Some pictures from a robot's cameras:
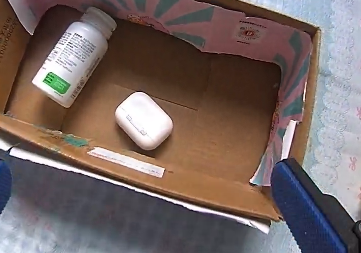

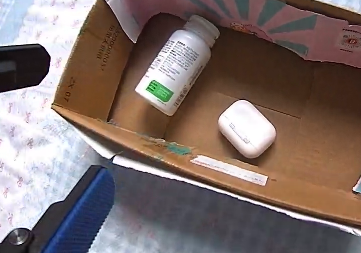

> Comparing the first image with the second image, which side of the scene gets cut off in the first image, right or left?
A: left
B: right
A: left
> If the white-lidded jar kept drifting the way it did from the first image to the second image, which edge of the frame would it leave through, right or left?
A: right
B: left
A: right
